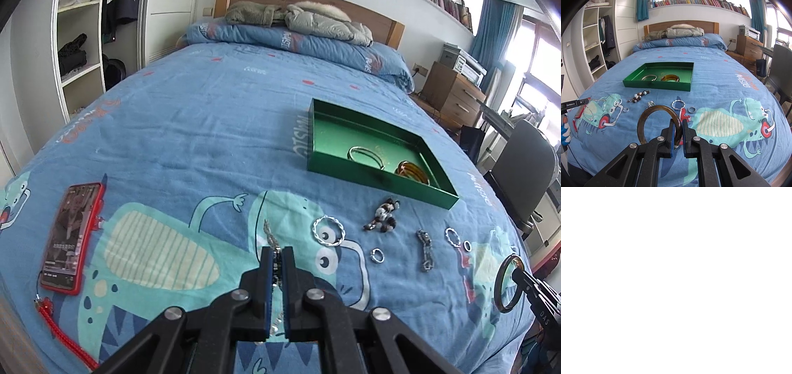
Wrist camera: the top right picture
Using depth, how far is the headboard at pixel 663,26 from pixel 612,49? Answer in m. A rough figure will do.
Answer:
1.10 m
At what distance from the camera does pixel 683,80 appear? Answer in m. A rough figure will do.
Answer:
0.36 m
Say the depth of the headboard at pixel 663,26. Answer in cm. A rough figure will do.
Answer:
136 cm
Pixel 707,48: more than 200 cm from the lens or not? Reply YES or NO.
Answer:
NO
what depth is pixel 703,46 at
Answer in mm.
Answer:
1156 mm
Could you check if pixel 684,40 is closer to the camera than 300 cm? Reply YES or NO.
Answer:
YES
